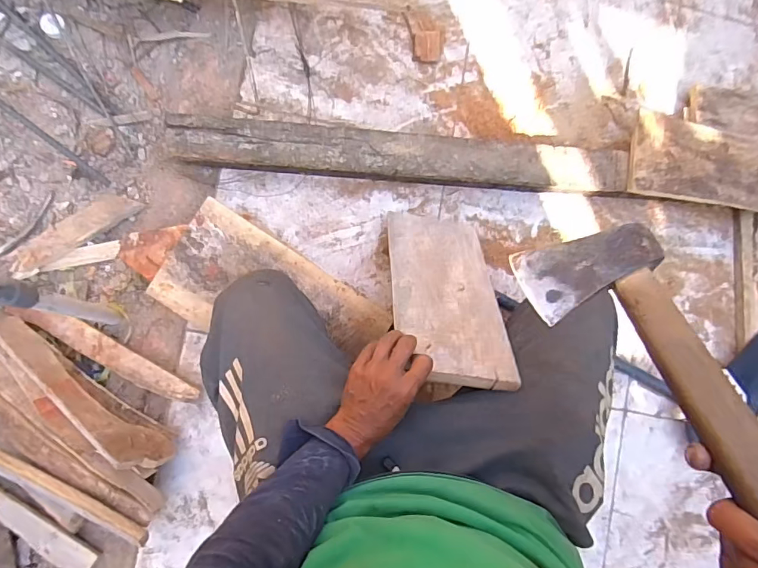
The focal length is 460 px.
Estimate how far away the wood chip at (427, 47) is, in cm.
83.0
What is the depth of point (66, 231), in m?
0.766
